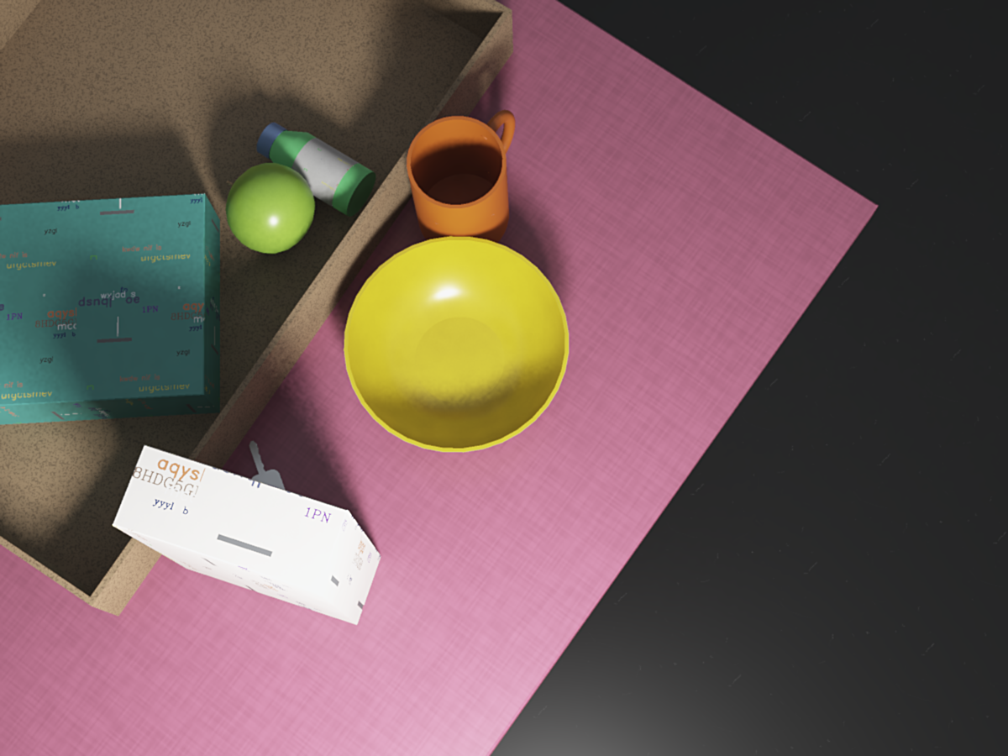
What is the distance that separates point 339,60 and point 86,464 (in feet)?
1.39

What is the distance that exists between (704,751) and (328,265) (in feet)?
3.60

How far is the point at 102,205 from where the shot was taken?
47.97 inches

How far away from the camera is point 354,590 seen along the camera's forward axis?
3.679 feet

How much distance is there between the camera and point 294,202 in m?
1.21

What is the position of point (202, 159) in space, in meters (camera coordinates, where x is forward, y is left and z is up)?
(1.295, 0.267, 0.194)

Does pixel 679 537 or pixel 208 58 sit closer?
pixel 208 58

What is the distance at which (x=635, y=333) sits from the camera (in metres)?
1.25

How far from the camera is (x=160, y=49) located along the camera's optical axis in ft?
4.34

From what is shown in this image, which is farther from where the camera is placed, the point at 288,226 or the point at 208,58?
the point at 208,58

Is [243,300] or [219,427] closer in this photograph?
[219,427]

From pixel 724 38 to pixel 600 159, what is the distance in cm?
108.3

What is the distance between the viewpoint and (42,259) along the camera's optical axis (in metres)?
1.21

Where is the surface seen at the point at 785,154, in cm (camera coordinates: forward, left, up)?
(128.7, -24.8, 19.7)

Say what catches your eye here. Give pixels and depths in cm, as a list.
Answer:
- bottle (319,167): 124.3 cm
- bowl (456,343): 124.4 cm

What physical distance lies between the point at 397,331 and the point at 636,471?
234 millimetres

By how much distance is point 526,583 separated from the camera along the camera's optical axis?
1194 millimetres

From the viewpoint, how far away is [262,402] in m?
1.23
